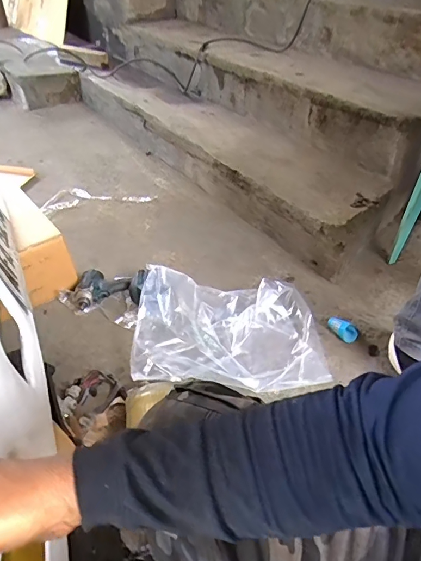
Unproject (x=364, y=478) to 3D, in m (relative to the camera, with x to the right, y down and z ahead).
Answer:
(0.113, 0.145, 0.316)

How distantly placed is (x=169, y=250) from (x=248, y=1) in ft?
5.145

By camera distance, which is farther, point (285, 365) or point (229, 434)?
point (285, 365)

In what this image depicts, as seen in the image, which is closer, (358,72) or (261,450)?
(261,450)

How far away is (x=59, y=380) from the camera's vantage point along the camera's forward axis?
105.4 cm

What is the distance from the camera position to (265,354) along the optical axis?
1085 millimetres

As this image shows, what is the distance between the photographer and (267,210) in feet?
4.727

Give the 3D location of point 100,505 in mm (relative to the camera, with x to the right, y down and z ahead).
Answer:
(-77, 159, 304)

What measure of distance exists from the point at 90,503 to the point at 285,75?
184.5cm

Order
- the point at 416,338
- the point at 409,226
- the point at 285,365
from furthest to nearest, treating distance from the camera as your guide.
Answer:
1. the point at 409,226
2. the point at 285,365
3. the point at 416,338

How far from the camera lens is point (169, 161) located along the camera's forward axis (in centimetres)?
194.1

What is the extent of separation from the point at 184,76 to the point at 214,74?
1.008ft

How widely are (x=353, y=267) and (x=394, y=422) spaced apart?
1.057 meters

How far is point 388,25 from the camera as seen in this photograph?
5.052 feet

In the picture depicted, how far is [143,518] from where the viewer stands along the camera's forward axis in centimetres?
31.1

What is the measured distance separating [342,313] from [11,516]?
1.033 meters

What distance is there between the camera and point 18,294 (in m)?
0.794

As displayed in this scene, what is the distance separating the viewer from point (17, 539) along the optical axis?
28.1 centimetres

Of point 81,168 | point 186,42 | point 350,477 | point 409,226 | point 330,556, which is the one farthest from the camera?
point 186,42

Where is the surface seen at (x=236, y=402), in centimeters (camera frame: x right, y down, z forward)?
(3.0, 14.3, 50.4)

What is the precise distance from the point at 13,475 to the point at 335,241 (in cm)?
110.8

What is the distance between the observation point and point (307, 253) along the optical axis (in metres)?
1.324

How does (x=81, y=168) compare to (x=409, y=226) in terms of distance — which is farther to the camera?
(x=81, y=168)
